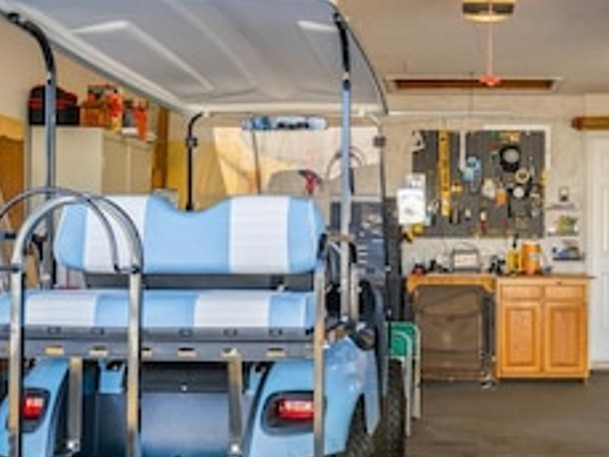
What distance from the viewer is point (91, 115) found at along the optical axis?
597 centimetres

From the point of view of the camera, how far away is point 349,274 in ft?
10.1

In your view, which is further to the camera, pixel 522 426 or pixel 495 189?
pixel 495 189

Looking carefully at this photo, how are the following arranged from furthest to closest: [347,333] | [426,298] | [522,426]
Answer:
1. [426,298]
2. [522,426]
3. [347,333]

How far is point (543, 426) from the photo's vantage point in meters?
5.51

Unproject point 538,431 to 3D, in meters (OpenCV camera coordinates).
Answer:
(1.57, 1.38, 5.36)

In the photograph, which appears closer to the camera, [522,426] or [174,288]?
[174,288]

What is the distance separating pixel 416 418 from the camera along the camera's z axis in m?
5.90

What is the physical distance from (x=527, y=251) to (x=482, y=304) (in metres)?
0.96

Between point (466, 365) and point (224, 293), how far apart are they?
517 centimetres

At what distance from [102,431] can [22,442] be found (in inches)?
13.4

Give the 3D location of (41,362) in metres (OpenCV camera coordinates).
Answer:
(-0.83, 0.45, 3.05)

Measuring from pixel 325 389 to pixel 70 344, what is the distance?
728 millimetres

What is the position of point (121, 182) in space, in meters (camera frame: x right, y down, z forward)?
(-1.16, -0.31, 6.13)

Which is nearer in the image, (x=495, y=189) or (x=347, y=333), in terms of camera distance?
(x=347, y=333)

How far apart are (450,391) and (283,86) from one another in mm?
3855

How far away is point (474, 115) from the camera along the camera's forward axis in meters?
8.13

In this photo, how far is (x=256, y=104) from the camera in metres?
4.36

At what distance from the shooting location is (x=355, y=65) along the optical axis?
10.9 feet

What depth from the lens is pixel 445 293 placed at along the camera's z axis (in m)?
7.44

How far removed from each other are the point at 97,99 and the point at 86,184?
623 millimetres

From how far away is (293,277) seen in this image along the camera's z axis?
308cm

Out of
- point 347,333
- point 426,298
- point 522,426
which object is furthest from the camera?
point 426,298
